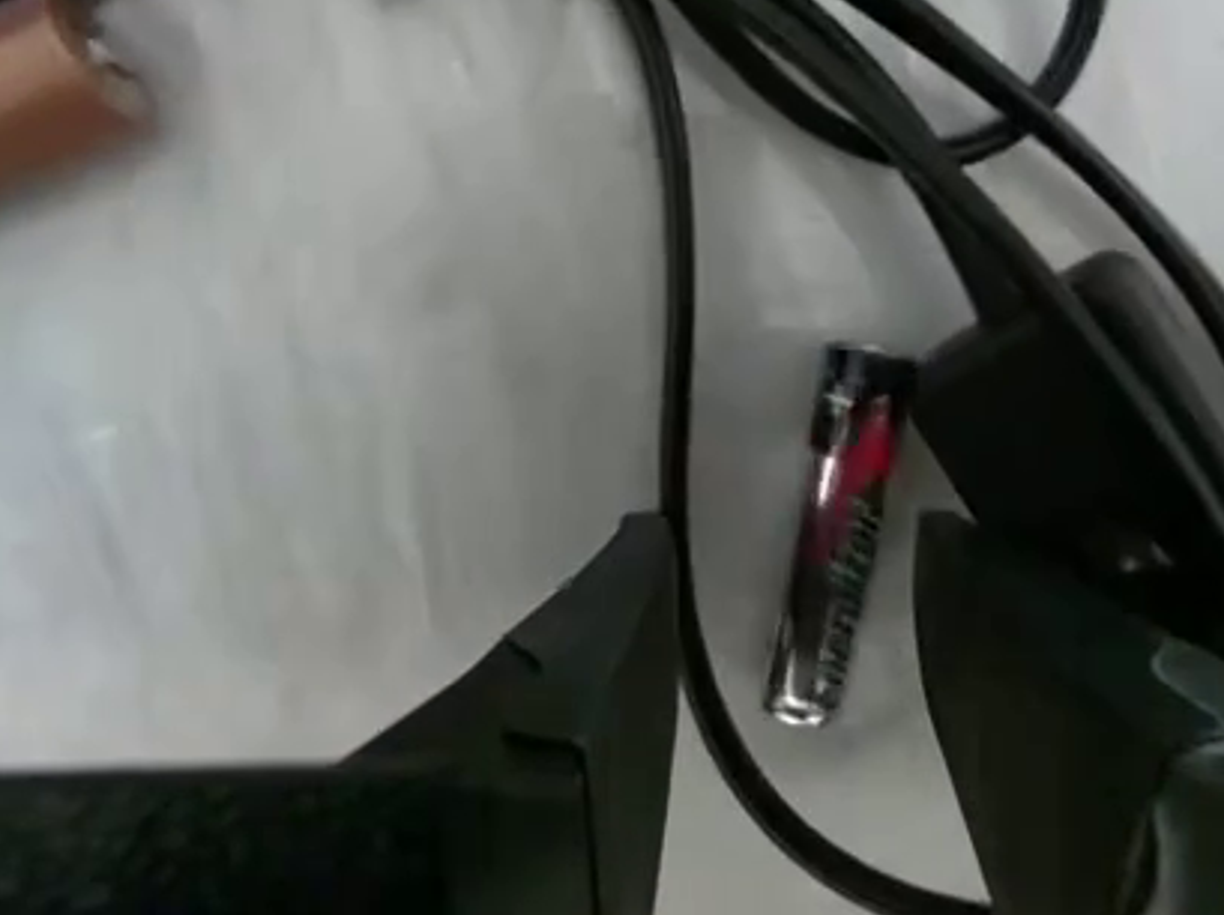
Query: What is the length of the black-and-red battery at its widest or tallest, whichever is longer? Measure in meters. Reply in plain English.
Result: close to 0.048m
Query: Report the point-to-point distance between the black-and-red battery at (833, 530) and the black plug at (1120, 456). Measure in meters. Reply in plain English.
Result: They're about 0.034m apart.
